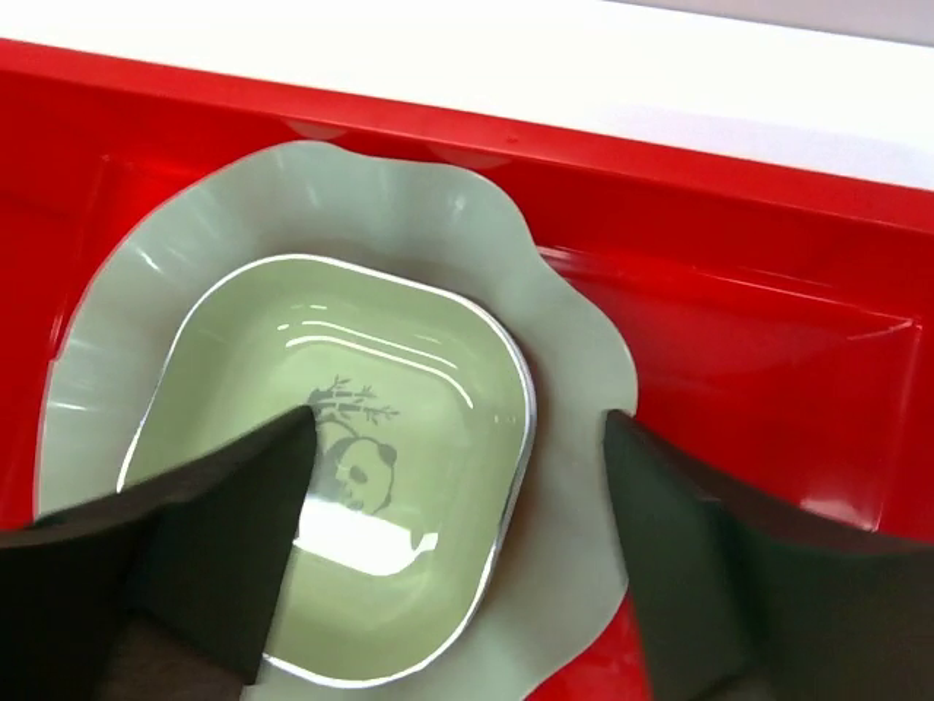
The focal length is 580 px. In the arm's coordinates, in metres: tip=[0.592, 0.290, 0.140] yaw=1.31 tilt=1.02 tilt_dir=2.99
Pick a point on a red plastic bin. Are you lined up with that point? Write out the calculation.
Red plastic bin: at (766, 291)
Where the gripper would land if it went straight down: (495, 422)
Gap right in the picture ≈ 0.108 m
Gap up in the picture ≈ 0.055 m
Picture right, in the arm's axes = (cos(yaw), sin(yaw)) = (cos(1.31), sin(1.31)) = (0.258, 0.966)
Picture up, in the arm's axes = (-sin(yaw), cos(yaw)) = (-0.966, 0.258)
Move = gap right × picture right + gap up × picture up = 0.108 × (0.258, 0.966) + 0.055 × (-0.966, 0.258) = (-0.025, 0.119) m
New position = tip + move = (0.592, 0.290) + (-0.025, 0.119) = (0.567, 0.409) m
Length of the move = √((-0.025)² + 0.119²) = 0.122 m
Lined up (within 0.02 m)? 0.122 ≥ 0.02, so no
